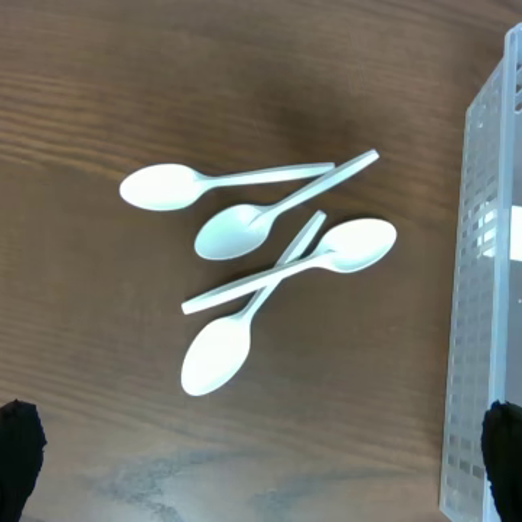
[request] does the tool need to go right to center on the spoon near (235,231)
[reply] No
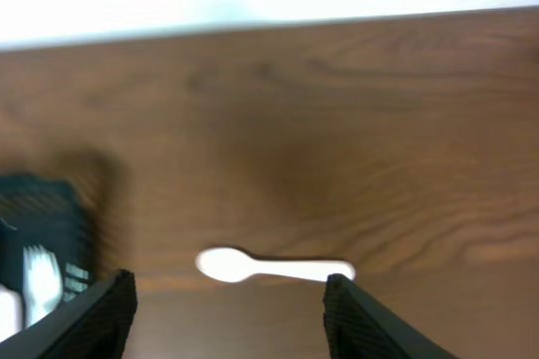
[request] does the tool need to go right to center on the fork near (43,279)
[reply] No
